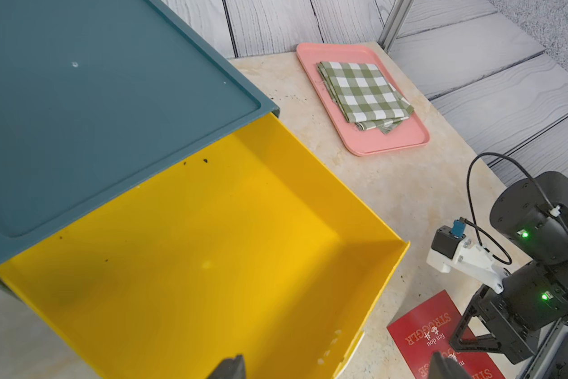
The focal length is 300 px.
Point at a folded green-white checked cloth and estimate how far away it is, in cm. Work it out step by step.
Location: (364, 96)
Opposite edges: (333, 61), (393, 129)
Apparent size = √((393 - 333)² + (129 - 61)²) = 91 px
Actual size ≈ 19.4 cm
Depth = focal length × actual size / apparent size = 300 × 19.4 / 91 = 64.0 cm
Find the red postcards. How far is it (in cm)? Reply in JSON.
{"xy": [424, 330], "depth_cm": 40.5}
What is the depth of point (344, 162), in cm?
55.5
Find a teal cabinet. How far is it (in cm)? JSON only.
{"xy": [50, 85], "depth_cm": 18.7}
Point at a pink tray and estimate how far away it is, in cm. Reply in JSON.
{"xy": [400, 142], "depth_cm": 63.0}
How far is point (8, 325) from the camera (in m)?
0.290
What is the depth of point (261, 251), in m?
0.261
